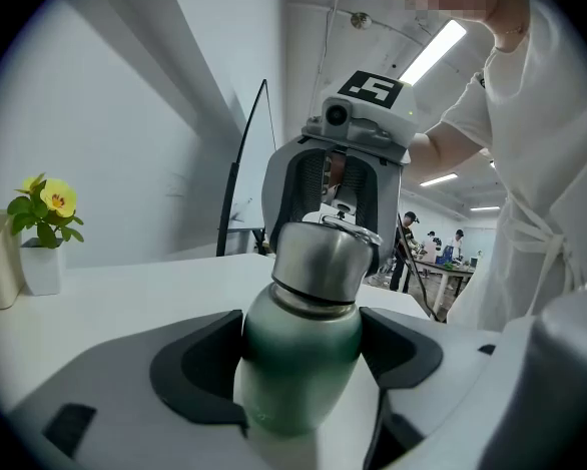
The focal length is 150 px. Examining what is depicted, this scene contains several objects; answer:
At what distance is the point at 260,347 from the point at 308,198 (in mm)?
128

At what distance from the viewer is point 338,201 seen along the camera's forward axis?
0.162 metres

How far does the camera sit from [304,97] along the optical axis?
7.027 ft

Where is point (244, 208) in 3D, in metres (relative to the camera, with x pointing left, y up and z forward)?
(0.305, 0.163, 0.919)

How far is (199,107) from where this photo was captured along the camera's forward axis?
2.024ft

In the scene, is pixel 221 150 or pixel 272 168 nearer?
pixel 272 168

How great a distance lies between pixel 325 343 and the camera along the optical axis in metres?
0.069

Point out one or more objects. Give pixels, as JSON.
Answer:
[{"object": "green metal bottle", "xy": [295, 387]}]

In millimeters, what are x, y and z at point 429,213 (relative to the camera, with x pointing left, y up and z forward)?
(-4087, 640, 3586)

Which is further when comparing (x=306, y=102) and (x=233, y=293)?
(x=306, y=102)

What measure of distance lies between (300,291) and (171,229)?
0.895 metres

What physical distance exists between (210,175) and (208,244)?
20.47 inches

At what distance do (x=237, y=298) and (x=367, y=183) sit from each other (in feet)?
0.867

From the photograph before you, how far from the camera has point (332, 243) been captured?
0.070 m

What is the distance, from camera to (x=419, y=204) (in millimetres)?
3643

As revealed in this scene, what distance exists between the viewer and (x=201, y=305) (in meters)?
0.204

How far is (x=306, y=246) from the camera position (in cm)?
7.4

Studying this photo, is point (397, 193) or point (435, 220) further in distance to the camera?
point (435, 220)
